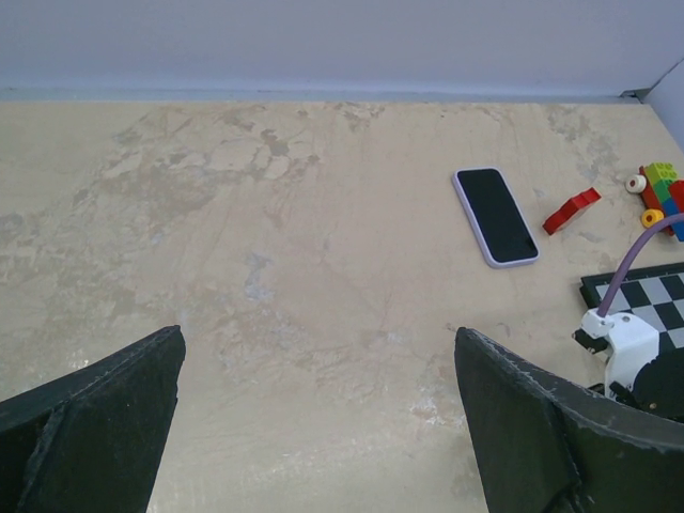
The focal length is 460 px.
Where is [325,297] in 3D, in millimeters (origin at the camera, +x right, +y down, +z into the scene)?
(-18, 45, 507)

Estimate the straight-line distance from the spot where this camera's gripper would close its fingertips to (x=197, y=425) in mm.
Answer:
325

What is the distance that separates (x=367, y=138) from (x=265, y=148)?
14.3cm

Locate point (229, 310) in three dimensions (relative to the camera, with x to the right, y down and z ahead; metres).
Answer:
(-0.117, 0.056, 0.476)

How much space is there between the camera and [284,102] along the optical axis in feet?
2.09

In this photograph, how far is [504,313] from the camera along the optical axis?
546 mm

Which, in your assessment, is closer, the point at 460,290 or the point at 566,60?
the point at 460,290

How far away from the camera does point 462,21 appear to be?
2.058 feet

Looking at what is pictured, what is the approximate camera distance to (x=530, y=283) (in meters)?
0.58

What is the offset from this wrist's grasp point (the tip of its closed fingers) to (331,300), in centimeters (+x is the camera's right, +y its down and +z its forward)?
(-0.4, 2.3, 35.8)

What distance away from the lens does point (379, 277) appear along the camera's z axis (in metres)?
0.53

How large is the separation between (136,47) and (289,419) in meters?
0.47

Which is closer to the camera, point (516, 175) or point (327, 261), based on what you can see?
point (327, 261)

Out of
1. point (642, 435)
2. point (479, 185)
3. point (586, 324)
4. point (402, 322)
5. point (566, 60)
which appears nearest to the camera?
point (642, 435)

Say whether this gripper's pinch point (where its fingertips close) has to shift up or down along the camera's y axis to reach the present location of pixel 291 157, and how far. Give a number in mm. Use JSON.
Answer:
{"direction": "up", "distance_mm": 152}

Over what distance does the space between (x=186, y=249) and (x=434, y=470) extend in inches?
13.47

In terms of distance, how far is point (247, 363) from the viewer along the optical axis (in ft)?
1.49

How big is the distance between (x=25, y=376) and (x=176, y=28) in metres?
0.41

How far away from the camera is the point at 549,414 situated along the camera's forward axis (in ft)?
0.27

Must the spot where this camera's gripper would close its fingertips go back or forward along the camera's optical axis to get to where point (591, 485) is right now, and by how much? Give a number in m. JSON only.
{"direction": "back", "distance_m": 0.080}

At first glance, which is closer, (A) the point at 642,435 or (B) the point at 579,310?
(A) the point at 642,435

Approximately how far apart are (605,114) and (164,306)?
771 mm

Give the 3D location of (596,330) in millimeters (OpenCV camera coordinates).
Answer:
(220, 64, 391)

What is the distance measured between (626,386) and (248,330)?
344 millimetres

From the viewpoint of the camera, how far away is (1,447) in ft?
0.22

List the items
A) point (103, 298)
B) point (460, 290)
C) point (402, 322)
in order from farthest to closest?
point (460, 290) → point (402, 322) → point (103, 298)

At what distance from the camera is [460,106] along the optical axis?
0.71 meters
